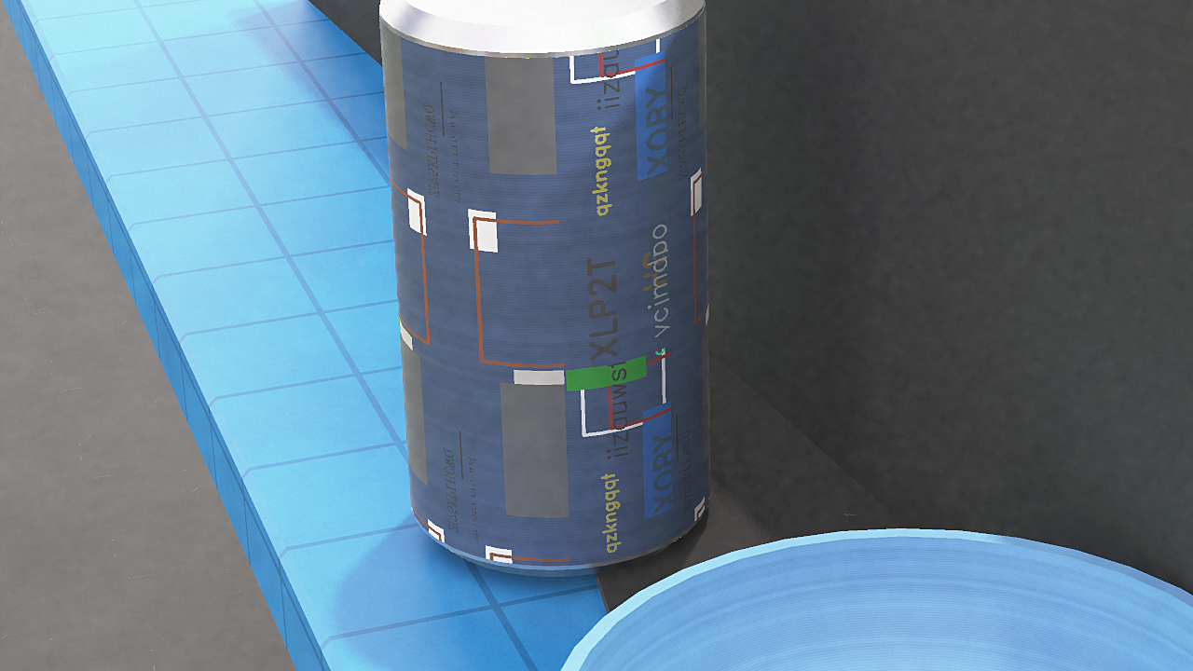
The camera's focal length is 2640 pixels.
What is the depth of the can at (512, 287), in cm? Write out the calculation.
Physical span ≈ 6.4 cm
Endpoints: (397, 289), (707, 286)
Apparent span = √((707 − 397)² + (289 − 286)²) = 310 px
Depth = focal length × physical span ÷ apparent span = 2640 × 6.4 ÷ 310 = 54.5 cm
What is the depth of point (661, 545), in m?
0.560
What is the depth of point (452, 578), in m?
0.565
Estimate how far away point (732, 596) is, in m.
0.486
